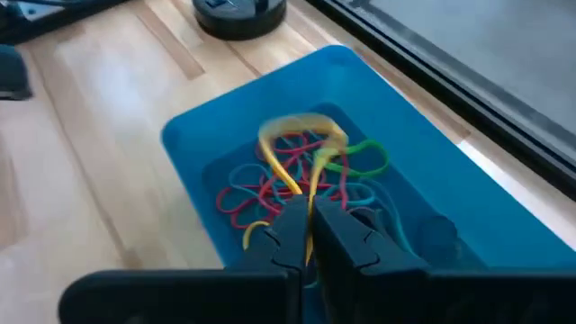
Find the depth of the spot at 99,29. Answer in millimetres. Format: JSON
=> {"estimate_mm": 403}
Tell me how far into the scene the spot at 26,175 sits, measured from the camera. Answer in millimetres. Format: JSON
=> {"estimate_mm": 289}
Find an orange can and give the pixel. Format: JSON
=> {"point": null}
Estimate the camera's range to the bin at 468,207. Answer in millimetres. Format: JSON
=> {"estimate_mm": 232}
